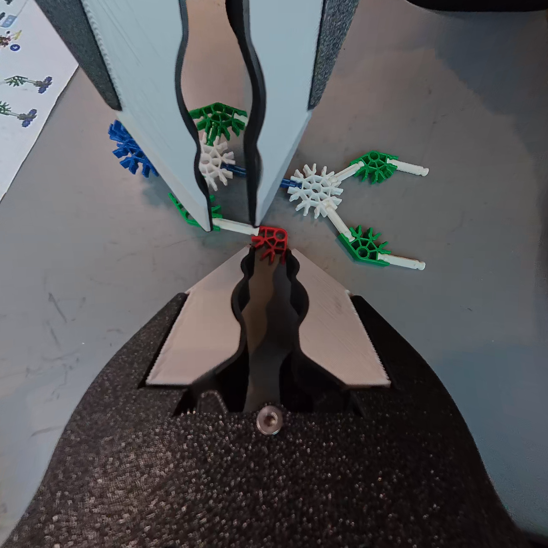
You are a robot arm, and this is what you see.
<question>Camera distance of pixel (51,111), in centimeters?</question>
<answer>approximately 16.9 centimeters</answer>
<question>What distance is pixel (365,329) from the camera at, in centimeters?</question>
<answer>approximately 8.0 centimeters</answer>
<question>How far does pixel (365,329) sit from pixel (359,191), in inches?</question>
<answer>approximately 4.9 inches</answer>
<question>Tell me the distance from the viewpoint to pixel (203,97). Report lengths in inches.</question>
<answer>approximately 7.1 inches</answer>
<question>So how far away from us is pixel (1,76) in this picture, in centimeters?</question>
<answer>approximately 17.3 centimeters</answer>
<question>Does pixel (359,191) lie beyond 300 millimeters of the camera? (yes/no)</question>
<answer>no</answer>
